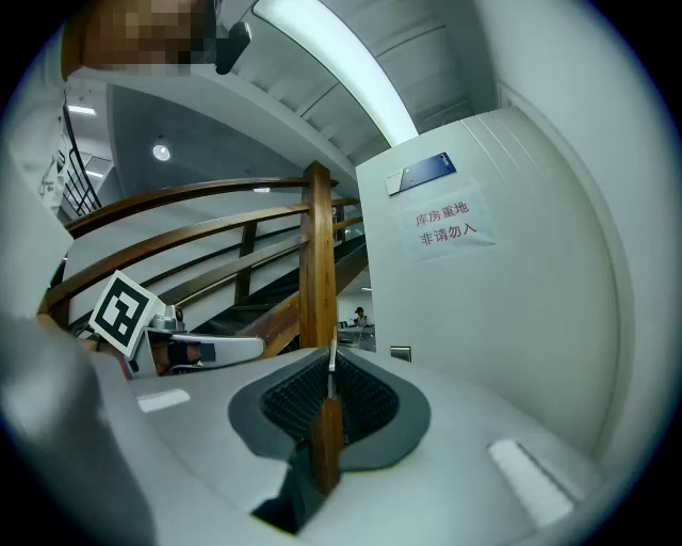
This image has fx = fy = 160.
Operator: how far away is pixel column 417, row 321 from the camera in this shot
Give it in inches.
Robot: Around 19.5 in.
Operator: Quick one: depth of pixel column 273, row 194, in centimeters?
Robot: Roughly 225.9 cm.
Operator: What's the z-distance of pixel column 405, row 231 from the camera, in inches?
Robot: About 22.3 in.
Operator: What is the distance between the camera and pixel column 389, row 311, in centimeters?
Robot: About 55.9 cm.
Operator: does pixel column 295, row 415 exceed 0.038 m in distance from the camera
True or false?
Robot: True
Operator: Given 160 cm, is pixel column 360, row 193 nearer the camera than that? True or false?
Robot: True
